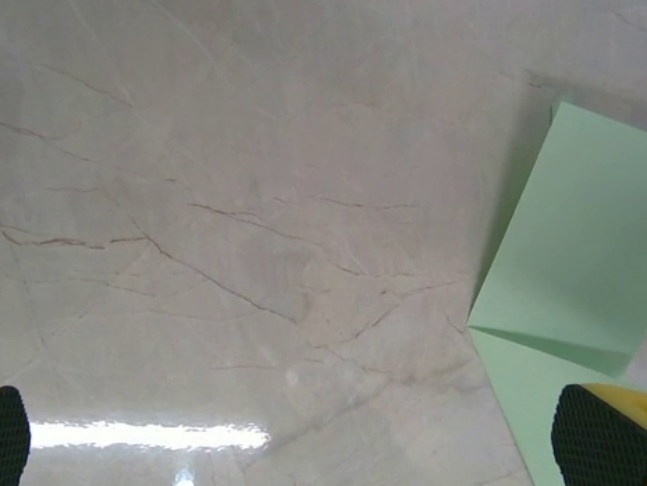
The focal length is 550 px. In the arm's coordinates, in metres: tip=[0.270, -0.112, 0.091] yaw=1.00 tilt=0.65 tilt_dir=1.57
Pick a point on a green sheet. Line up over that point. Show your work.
Green sheet: at (618, 201)
Going straight down, the gripper lands at: (146, 304)
Gap right in the image ≈ 0.194 m
Gap up in the image ≈ 0.020 m
Image right, in the arm's axes = (cos(yaw), sin(yaw)) = (cos(1.00), sin(1.00)) = (0.540, 0.841)
Image up, in the arm's axes = (-sin(yaw), cos(yaw)) = (-0.841, 0.540)
Move = gap right × image right + gap up × image up = 0.194 × (0.540, 0.841) + 0.020 × (-0.841, 0.540) = (0.088, 0.174) m
Goal = tip + move = (0.270, -0.112) + (0.088, 0.174) = (0.358, 0.062) m
Length of the move = √(0.088² + 0.174²) = 0.195 m
Lined up already (within 0.02 m)? 0.195 ≥ 0.02, so no
